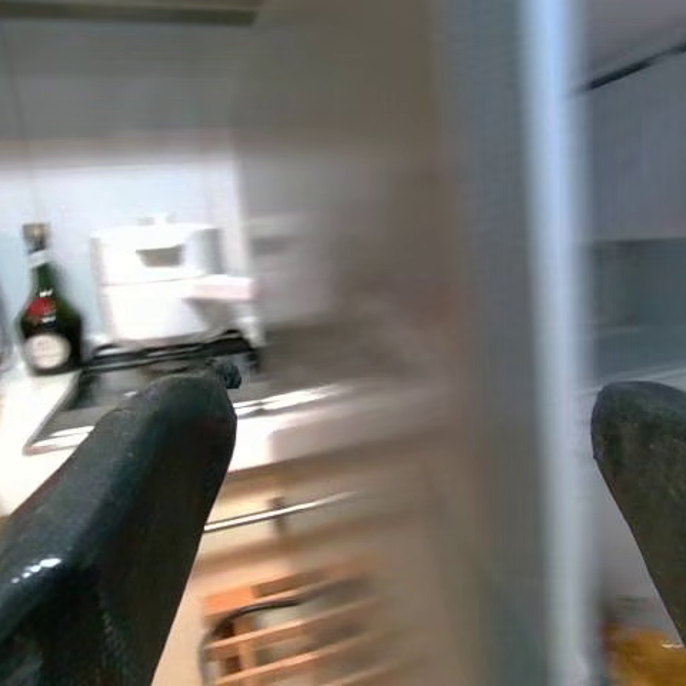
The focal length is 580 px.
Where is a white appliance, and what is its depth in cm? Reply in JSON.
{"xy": [166, 292], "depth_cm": 82.9}
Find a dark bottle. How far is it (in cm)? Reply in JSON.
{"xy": [47, 320], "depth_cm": 90.2}
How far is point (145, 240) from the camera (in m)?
0.813
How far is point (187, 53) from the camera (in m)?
1.005
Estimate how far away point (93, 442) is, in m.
0.071
